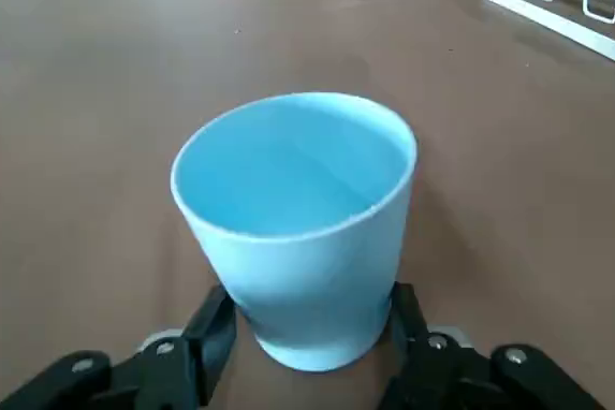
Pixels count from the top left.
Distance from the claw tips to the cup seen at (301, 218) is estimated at 4 cm.
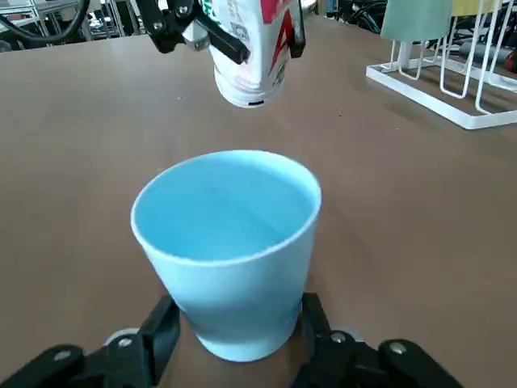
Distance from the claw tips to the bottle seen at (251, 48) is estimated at 14 cm.
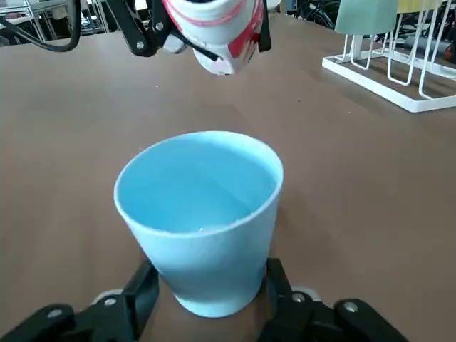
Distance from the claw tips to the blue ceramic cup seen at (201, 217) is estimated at 4 cm.
